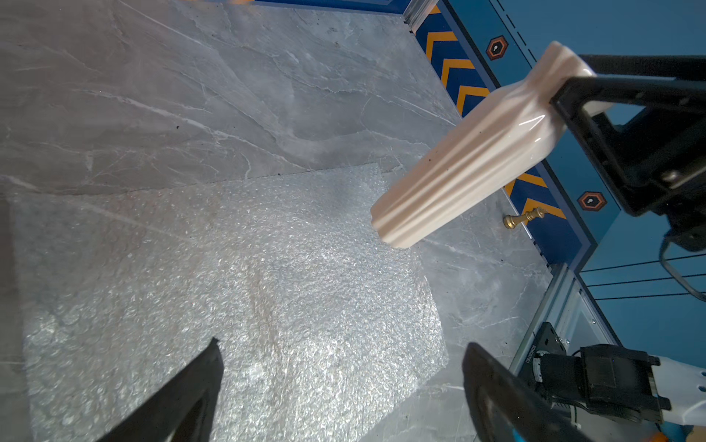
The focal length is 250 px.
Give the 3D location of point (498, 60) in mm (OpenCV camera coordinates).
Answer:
(373, -364, 610)

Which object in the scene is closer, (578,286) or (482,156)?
(482,156)

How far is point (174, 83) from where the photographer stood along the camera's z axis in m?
0.297

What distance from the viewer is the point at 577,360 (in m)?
0.402

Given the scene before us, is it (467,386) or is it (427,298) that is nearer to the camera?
(467,386)

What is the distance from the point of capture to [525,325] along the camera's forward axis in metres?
0.468

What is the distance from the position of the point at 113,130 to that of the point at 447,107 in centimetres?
60.1

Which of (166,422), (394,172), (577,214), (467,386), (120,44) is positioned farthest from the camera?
(577,214)

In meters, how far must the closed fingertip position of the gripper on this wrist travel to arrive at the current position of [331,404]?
0.221

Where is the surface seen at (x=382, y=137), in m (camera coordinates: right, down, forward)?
(0.063, -0.133, 0.442)

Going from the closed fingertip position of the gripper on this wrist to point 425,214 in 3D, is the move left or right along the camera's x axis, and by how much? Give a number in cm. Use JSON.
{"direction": "right", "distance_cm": 7.0}

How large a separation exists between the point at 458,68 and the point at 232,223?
2.329 ft

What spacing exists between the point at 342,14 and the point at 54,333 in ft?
1.980

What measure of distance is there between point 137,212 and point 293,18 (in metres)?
0.389

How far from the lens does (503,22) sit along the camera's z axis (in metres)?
0.578

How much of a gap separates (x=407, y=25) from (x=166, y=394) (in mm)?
767

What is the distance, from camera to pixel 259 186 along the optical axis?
1.008ft

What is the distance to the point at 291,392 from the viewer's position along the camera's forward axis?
0.253 meters

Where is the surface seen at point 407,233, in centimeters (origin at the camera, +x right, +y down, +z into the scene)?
(5.8, 1.4, 23.9)

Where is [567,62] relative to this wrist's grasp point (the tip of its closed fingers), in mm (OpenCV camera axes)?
(130, -137, 51)

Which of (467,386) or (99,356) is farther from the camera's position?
(99,356)

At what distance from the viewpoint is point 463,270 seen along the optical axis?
0.433 meters

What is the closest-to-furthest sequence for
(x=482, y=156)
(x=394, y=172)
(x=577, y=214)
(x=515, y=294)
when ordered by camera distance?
(x=482, y=156) → (x=394, y=172) → (x=515, y=294) → (x=577, y=214)

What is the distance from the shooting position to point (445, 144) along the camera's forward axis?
20.3 cm

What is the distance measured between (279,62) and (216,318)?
348mm

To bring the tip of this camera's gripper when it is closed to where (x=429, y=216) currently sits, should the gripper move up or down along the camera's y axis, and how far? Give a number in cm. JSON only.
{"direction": "up", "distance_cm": 5.2}

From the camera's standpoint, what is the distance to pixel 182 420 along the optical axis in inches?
2.86
